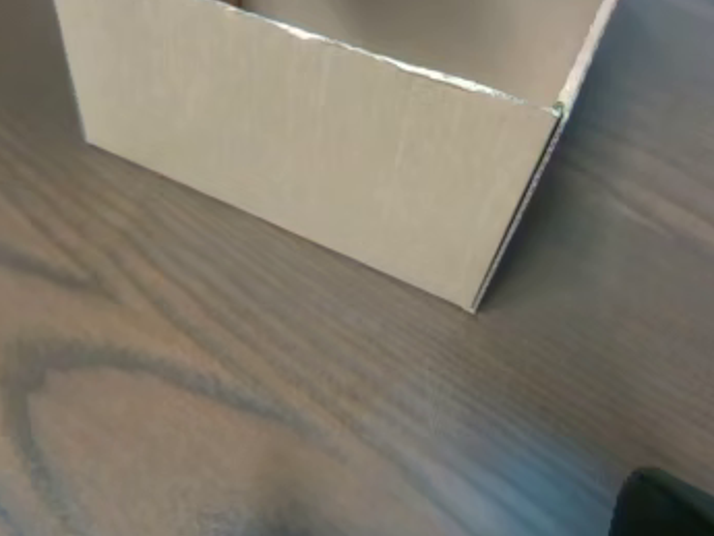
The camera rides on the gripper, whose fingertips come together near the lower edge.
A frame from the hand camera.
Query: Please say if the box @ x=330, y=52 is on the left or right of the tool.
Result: To reach the box @ x=330, y=52, the hand has to go right.
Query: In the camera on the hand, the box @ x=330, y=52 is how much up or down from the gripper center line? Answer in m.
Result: In the wrist view, the vertical jog that puts the tool tip in line with the box @ x=330, y=52 is 0.047 metres up.
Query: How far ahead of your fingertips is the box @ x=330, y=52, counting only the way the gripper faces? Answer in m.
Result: The forward offset of the box @ x=330, y=52 from the gripper's fingertips along the gripper's pointing direction is 0.158 metres.
